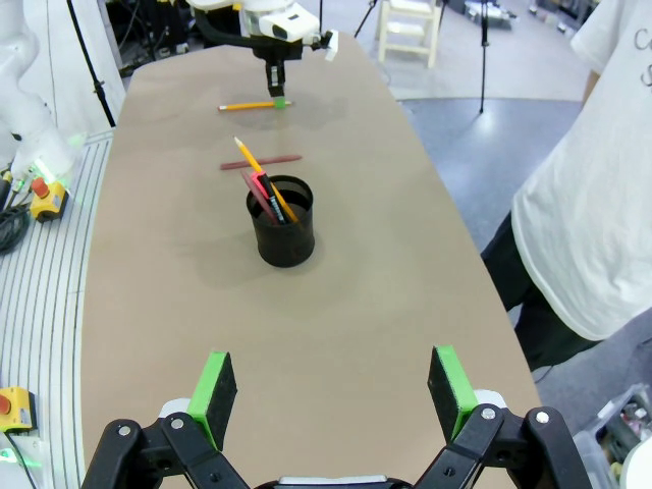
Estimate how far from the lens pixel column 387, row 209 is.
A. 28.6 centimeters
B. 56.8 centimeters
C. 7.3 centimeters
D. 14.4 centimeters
B.
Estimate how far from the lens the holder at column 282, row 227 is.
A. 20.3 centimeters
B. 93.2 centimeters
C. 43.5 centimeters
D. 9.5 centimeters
C.
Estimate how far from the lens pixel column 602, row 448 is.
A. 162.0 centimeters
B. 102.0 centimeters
B.
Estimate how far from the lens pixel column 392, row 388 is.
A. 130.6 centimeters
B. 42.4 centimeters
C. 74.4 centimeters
B.
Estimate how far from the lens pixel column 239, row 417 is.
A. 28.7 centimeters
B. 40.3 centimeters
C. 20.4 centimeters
B.
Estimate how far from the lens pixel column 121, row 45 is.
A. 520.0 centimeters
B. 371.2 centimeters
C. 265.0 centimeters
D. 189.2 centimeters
C.
